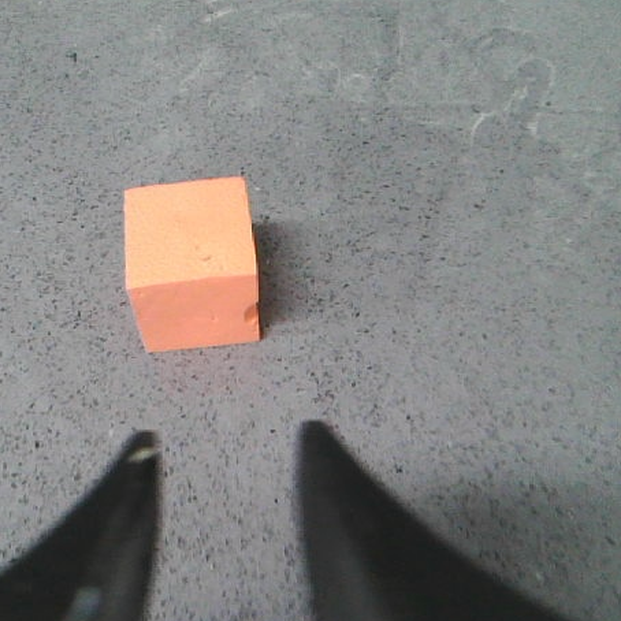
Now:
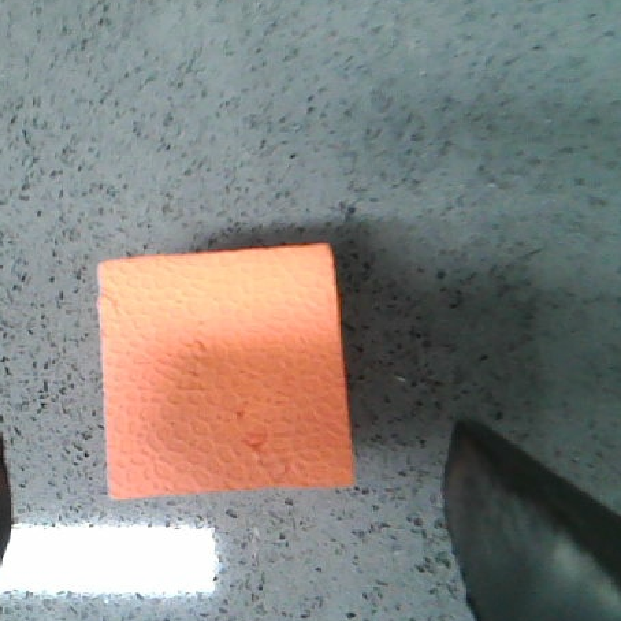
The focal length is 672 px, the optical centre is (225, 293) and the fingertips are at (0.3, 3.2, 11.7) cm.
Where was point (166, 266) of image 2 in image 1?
[160, 188]
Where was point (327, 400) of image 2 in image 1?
[243, 238]
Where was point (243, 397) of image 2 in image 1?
[199, 240]
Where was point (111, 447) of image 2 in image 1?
[128, 265]
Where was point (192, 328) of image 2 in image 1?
[173, 213]
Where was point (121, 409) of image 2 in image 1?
[134, 249]
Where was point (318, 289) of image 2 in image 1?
[237, 194]
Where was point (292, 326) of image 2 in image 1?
[224, 209]
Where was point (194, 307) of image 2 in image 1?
[174, 204]
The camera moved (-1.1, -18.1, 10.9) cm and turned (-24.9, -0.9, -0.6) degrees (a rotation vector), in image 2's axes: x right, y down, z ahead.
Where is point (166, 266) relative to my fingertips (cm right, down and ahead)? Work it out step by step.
Same point in image 1: (160, 188)
Lens distortion: small
Corrected for the turn = (160, 188) rotated by (24.9, 0.9, 0.6) degrees = (163, -157)
Shift in y = -157 - 266 = -423 px
Pixels from centre = -157 - 293 = -450 px
Depth = (focal length × move down - pixels from centre × move ahead) / shift = (672 × (-18.1) - (-450) × 10.9) / (-423) = (-12163.2 - (-4905)) / (-423) = -7258.2 / (-423) = 17.2 cm
Right of the camera = (x - centre x) × depth / focal length = (166 - 225) × 17.2 / 672 = -1.5 cm
Down from the camera = (y - centre y) × depth / focal length = (266 - 293) × 17.2 / 672 = -0.7 cm
From the fingertips = (right, down, depth) - fingertips = (-1.5, -0.7, 17.2) - (0.3, 3.2, 11.7) = (-1.8, -3.9, 5.5) cm
Between the fingers? no
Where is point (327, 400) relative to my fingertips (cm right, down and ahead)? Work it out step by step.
Same point in image 1: (243, 238)
Lens distortion: small
Corrected for the turn = (243, 238) rotated by (24.9, 0.9, 0.6) degrees = (260, -88)
Shift in y = -88 - 400 = -488 px
Pixels from centre = -88 - 293 = -381 px
Depth = (focal length × move down - pixels from centre × move ahead) / shift = (672 × (-18.1) - (-381) × 10.9) / (-488) = (-12163.2 - (-4152.9)) / (-488) = -8010.3 / (-488) = 16.4 cm
Right of the camera = (x - centre x) × depth / focal length = (327 - 225) × 16.4 / 672 = 2.5 cm
Down from the camera = (y - centre y) × depth / focal length = (400 - 293) × 16.4 / 672 = 2.6 cm
From the fingertips = (right, down, depth) - fingertips = (2.5, 2.6, 16.4) - (0.3, 3.2, 11.7) = (2.2, -0.6, 4.7) cm
Between the fingers? no
